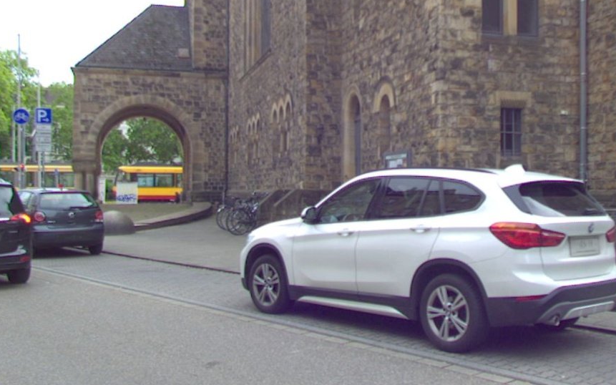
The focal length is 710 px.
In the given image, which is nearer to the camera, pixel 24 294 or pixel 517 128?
pixel 24 294

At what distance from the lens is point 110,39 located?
35.2 m

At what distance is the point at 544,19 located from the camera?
45.8 ft

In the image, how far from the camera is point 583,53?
13838 millimetres

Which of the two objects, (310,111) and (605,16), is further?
(310,111)

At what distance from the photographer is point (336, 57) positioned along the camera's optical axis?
19705mm

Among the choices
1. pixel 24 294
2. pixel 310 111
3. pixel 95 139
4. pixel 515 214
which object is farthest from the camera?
pixel 95 139

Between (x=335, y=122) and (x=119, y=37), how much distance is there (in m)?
19.7

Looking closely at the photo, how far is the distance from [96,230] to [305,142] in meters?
6.26

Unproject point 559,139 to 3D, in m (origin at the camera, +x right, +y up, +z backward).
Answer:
(5.05, 1.04, -13.96)

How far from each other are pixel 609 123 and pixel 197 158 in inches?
955

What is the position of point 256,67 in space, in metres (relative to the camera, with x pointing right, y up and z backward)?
(-1.88, 4.56, -26.82)

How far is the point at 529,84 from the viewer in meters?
13.7

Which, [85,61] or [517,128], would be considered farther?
[85,61]

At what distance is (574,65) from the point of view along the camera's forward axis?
46.0ft

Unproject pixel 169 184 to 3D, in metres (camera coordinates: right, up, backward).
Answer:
(-12.32, 0.77, -65.44)

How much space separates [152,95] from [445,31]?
23.2 meters

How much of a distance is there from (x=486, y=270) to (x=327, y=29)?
583 inches

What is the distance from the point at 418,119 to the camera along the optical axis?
14.3 metres

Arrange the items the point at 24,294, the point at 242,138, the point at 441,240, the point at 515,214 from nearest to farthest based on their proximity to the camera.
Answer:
the point at 515,214 < the point at 441,240 < the point at 24,294 < the point at 242,138

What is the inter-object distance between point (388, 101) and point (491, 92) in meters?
3.40

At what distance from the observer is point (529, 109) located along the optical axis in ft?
45.4

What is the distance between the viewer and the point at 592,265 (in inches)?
233
